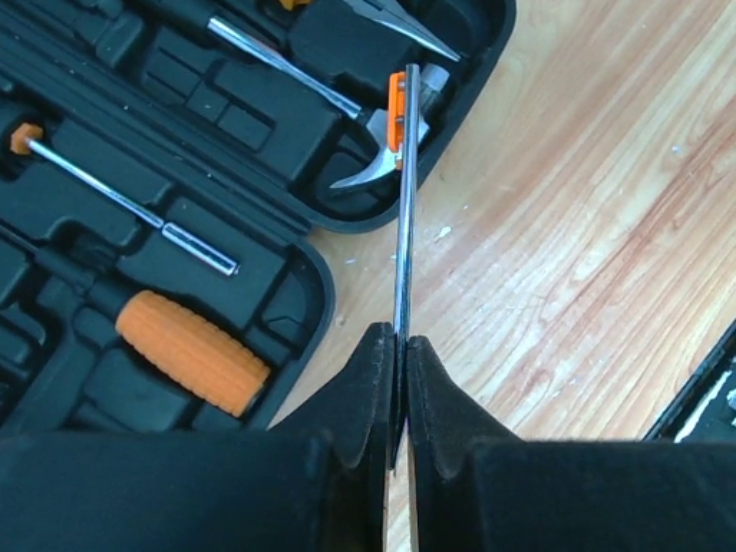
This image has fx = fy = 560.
Relative to the camera, the surface at (125, 505) sits at a depth of 32 mm.
The depth of the surface at (716, 112) is 277 mm.
The distance of the surface at (616, 113) from the surface at (716, 112) is about 56 mm.
